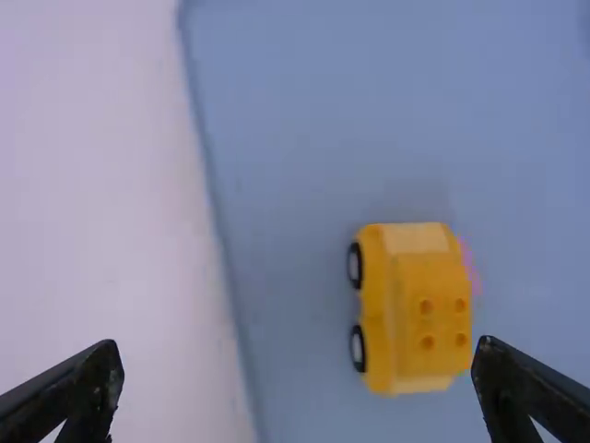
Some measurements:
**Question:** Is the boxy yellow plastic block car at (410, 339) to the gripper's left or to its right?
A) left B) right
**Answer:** B) right

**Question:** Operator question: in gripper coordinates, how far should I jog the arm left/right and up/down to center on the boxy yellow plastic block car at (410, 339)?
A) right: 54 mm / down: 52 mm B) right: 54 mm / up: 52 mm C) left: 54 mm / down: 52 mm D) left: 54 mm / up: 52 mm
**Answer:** A) right: 54 mm / down: 52 mm

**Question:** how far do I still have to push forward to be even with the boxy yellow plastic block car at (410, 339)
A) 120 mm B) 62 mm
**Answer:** B) 62 mm

